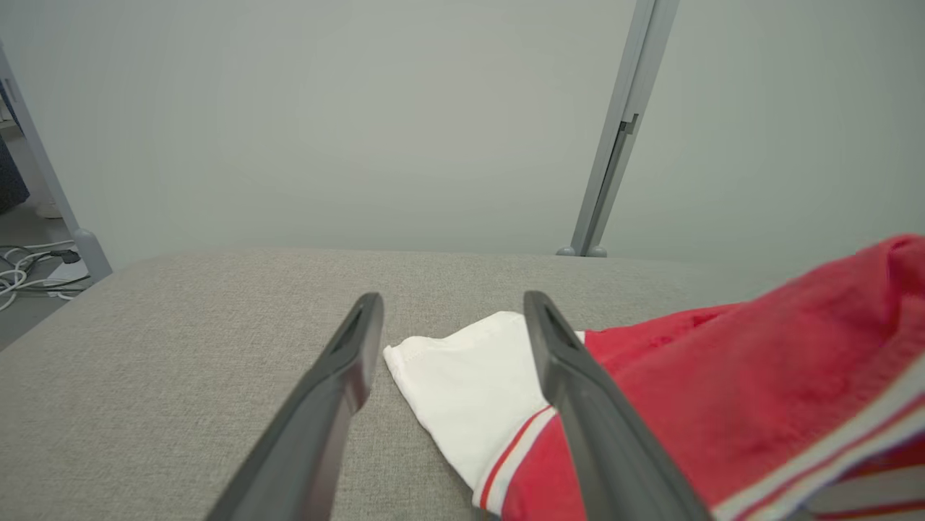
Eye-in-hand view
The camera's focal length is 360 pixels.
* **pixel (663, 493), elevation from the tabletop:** 13.3 cm
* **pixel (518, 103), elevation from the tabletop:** 14.3 cm
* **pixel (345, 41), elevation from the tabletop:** 21.7 cm
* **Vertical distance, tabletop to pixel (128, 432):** 0.0 cm
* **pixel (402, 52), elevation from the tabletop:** 20.6 cm
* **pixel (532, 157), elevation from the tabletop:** 5.5 cm
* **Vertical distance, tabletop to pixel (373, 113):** 11.5 cm
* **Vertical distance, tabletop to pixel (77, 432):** 0.0 cm
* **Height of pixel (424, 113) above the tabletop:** 11.9 cm
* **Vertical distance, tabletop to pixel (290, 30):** 22.8 cm
